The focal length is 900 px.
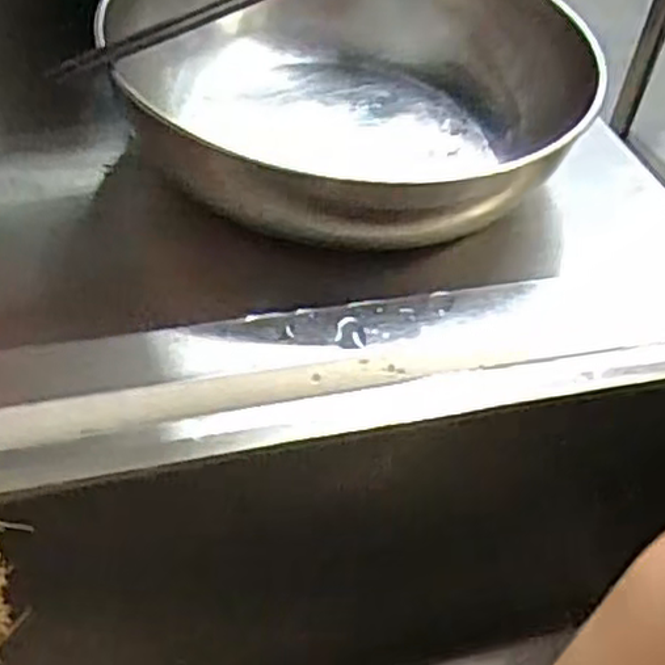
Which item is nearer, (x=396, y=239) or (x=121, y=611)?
(x=396, y=239)

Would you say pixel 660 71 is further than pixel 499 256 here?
Yes

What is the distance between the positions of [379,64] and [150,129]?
0.767 feet

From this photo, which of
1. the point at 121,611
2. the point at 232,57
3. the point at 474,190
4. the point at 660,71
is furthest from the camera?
the point at 660,71

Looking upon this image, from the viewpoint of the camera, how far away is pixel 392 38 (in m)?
0.63

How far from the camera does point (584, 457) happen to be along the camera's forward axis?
540 mm

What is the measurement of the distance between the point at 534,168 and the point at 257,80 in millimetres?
267

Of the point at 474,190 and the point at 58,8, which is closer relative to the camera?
the point at 474,190

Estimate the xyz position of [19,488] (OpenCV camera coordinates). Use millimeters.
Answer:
(-131, 65, 368)

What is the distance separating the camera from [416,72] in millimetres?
645

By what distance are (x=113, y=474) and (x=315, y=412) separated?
96 mm

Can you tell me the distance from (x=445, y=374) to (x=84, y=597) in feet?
0.91

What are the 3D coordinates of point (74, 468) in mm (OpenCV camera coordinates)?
(-110, 58, 376)

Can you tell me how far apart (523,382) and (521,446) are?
97mm

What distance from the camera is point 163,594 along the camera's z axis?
1.850 ft

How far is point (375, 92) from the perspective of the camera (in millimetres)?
659

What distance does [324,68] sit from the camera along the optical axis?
0.67 m

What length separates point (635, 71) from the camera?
1.80m

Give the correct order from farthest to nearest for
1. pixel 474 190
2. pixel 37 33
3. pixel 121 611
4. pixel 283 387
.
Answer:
pixel 37 33
pixel 121 611
pixel 474 190
pixel 283 387

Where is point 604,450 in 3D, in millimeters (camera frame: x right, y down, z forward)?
(160, 70, 535)

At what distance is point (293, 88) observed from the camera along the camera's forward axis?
0.67 meters

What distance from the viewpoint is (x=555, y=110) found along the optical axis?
56.4cm

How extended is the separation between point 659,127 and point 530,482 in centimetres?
148.9
